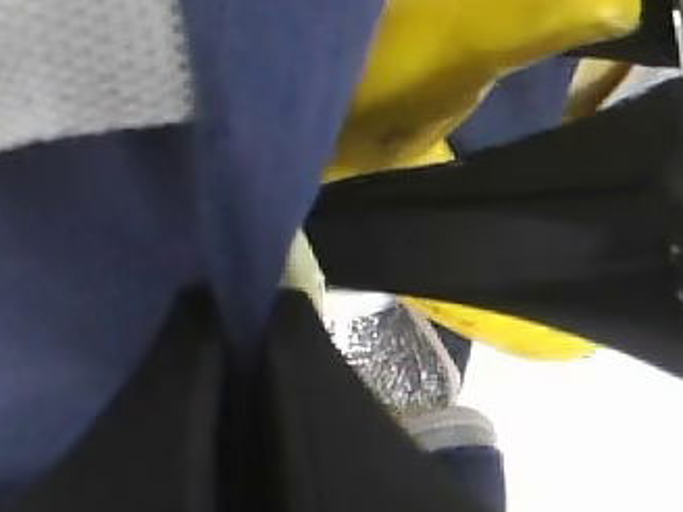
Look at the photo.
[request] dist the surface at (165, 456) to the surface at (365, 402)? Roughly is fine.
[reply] The Euclidean distance from the surface at (165, 456) to the surface at (365, 402) measures 2 centimetres.
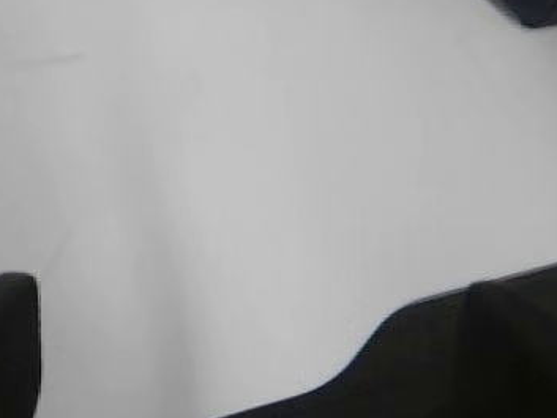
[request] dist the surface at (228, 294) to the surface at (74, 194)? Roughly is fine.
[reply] The Euclidean distance from the surface at (228, 294) to the surface at (74, 194) measures 8 centimetres.
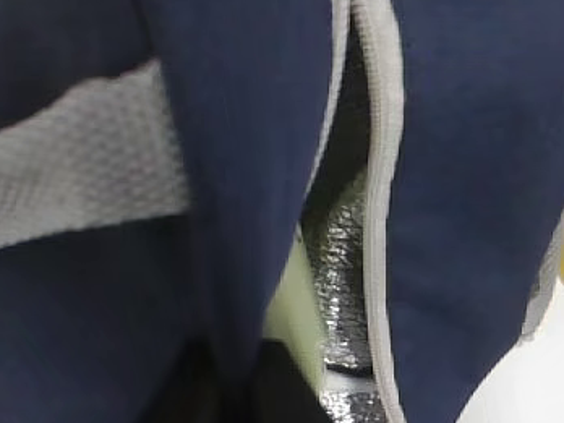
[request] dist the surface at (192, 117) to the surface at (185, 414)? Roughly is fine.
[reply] The Euclidean distance from the surface at (192, 117) to the surface at (185, 414) measures 4 centimetres.
